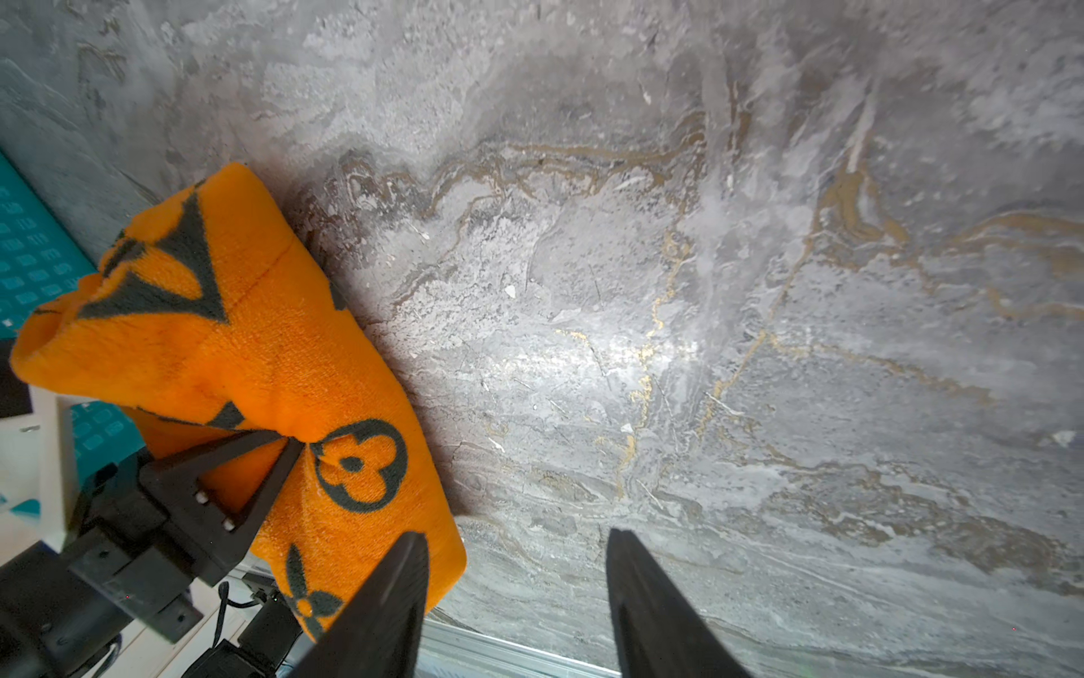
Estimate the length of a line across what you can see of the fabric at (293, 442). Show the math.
Physical size ≈ 24.1 cm
Edges: (111, 248), (440, 598)
Size in the image = √((440 - 111)² + (598 - 248)²) = 480 px
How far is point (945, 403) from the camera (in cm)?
13.5
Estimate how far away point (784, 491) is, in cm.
17.6
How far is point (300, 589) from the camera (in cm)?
23.5
